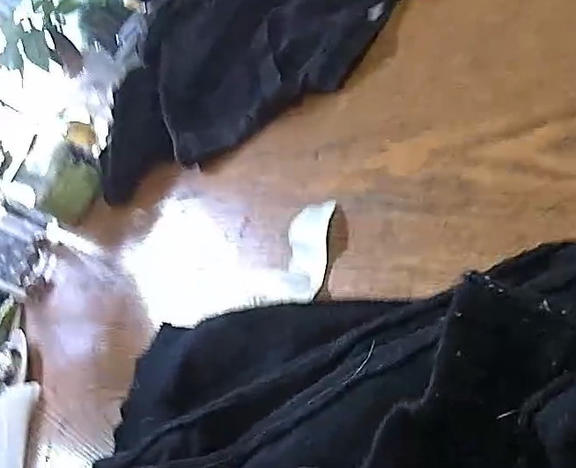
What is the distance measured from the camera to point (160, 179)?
0.52 meters

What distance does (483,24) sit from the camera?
31.9 cm

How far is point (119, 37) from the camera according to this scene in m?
0.70

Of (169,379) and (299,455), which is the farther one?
(169,379)

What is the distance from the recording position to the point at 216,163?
1.488ft

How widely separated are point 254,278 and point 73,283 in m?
0.32

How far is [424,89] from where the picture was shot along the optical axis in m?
0.32

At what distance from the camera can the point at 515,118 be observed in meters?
0.26

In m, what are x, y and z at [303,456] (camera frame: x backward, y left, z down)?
(-0.206, -0.004, 0.089)

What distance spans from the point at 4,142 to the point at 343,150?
0.54m

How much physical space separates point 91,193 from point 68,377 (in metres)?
0.23

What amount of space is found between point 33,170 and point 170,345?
1.359 ft

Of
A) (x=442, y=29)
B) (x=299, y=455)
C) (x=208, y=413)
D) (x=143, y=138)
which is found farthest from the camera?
(x=143, y=138)

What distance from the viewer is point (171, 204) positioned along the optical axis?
0.48 m

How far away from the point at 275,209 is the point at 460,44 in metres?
0.16

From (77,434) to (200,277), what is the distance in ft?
0.63

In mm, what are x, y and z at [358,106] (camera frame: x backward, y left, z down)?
(-357, -44, -86)

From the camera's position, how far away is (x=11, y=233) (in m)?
0.65

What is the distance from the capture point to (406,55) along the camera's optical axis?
1.157 ft

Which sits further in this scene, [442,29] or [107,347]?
[107,347]

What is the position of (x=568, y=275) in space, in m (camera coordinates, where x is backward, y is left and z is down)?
(-0.189, -0.107, 0.014)

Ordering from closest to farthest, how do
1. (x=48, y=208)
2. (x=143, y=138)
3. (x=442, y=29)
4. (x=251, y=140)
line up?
(x=442, y=29), (x=251, y=140), (x=143, y=138), (x=48, y=208)
